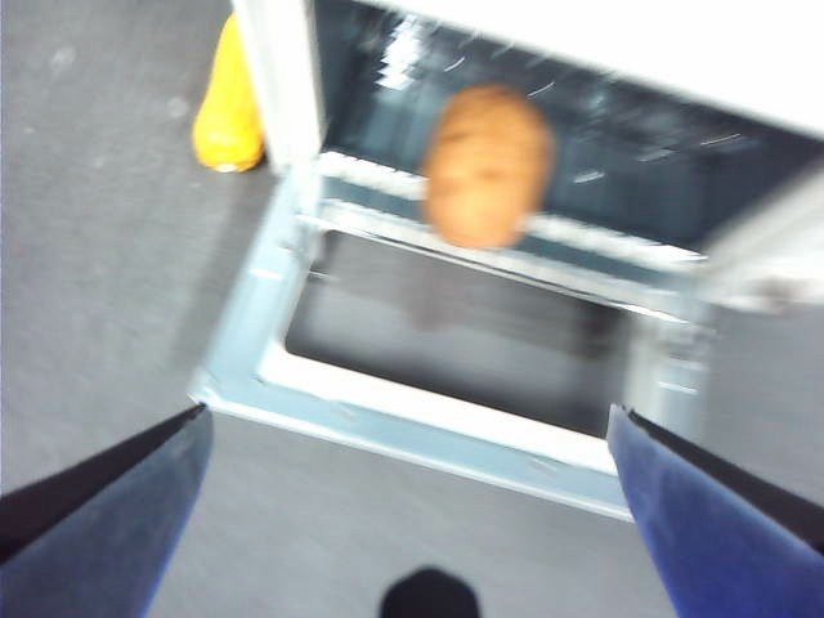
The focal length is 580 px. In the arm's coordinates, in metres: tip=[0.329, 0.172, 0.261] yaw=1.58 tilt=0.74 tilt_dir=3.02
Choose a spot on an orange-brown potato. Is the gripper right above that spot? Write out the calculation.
Orange-brown potato: pixel (488, 162)
Spot straight below the gripper: (370, 485)
Error right in the picture: about 0.042 m
Error up in the picture: about 0.140 m
Picture right, in the arm's axes = (cos(yaw), sin(yaw)) = (cos(1.58), sin(1.58)) = (-0.009, 1.000)
Picture up, in the arm's axes = (-sin(yaw), cos(yaw)) = (-1.000, -0.009)
Move = error right * picture right + error up * picture up = 0.042 * (-0.009, 1.000) + 0.140 * (-1.000, -0.009) = (-0.140, 0.041) m
Goal = tip + move = (0.329, 0.172) + (-0.140, 0.041) = (0.189, 0.213) m
Length of the move = sqrt((-0.140)^2 + 0.041^2) = 0.146 m
Lined up (within 0.02 m)? 0.146 >= 0.02, so no
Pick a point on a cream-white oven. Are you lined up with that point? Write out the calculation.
Cream-white oven: pixel (277, 77)
Spot straight below the gripper: (370, 485)
Error right in the picture: about -0.060 m
Error up in the picture: about 0.179 m
Picture right, in the arm's axes = (cos(yaw), sin(yaw)) = (cos(1.58), sin(1.58)) = (-0.009, 1.000)
Picture up, in the arm's axes = (-sin(yaw), cos(yaw)) = (-1.000, -0.009)
Move = error right * picture right + error up * picture up = -0.060 * (-0.009, 1.000) + 0.179 * (-1.000, -0.009) = (-0.178, -0.062) m
Goal = tip + move = (0.329, 0.172) + (-0.178, -0.062) = (0.151, 0.110) m
Length of the move = sqrt((-0.178)^2 + (-0.062)^2) = 0.188 m
Lined up (within 0.02 m)? 0.188 >= 0.02, so no
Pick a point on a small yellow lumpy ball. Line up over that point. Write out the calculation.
Small yellow lumpy ball: pixel (228, 116)
Spot straight below the gripper: (370, 485)
Error right in the picture: about -0.103 m
Error up in the picture: about 0.220 m
Picture right, in the arm's axes = (cos(yaw), sin(yaw)) = (cos(1.58), sin(1.58)) = (-0.009, 1.000)
Picture up, in the arm's axes = (-sin(yaw), cos(yaw)) = (-1.000, -0.009)
Move = error right * picture right + error up * picture up = -0.103 * (-0.009, 1.000) + 0.220 * (-1.000, -0.009) = (-0.219, -0.105) m
Goal = tip + move = (0.329, 0.172) + (-0.219, -0.105) = (0.110, 0.067) m
Length of the move = sqrt((-0.219)^2 + (-0.105)^2) = 0.243 m
Lined up to begin with (within 0.02 m)? 0.243 >= 0.02, so no
